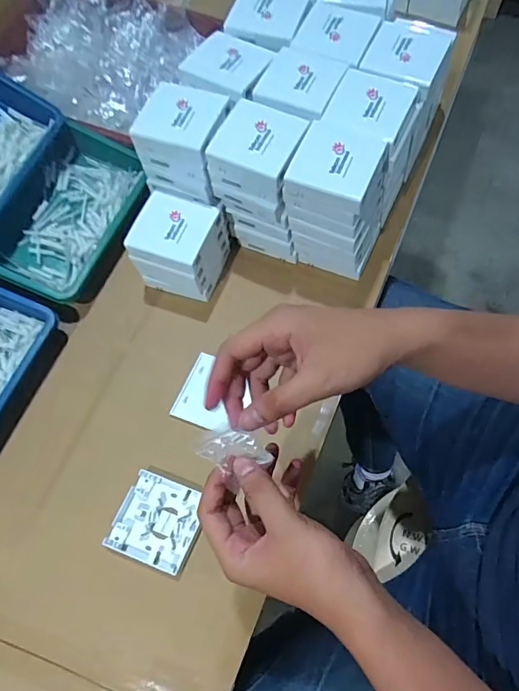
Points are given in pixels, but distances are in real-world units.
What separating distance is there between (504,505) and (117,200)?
0.59 meters

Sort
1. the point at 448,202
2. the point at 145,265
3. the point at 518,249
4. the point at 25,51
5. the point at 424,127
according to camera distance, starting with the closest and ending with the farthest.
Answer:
the point at 145,265, the point at 424,127, the point at 25,51, the point at 518,249, the point at 448,202

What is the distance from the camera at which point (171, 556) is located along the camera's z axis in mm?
467

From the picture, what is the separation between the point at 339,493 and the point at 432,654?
0.83 metres

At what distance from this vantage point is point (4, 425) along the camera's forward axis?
1.835 feet

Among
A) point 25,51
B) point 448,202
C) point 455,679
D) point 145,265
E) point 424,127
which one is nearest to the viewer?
point 455,679

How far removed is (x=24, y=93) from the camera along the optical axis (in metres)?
0.68

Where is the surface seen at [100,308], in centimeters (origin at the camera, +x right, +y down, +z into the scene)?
(-18.7, -3.6, 59.6)

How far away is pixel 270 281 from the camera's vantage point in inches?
24.49

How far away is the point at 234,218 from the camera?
0.61 metres

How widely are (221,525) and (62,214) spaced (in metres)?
0.50

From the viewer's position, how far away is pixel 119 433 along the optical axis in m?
0.60

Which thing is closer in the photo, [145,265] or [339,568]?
[339,568]

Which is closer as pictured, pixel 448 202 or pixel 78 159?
pixel 78 159

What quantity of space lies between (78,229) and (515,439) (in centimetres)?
58.7

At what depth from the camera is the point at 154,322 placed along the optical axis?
0.61 m

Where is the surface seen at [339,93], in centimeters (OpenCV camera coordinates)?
(9.4, -27.0, 54.2)

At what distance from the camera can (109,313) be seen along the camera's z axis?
60.0 cm

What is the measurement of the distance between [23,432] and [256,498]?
373 mm

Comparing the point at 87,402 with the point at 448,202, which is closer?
the point at 87,402

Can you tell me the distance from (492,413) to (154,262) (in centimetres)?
41.3

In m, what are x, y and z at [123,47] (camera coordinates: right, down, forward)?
(-0.184, -0.412, 0.750)

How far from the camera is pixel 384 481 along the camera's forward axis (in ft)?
3.07
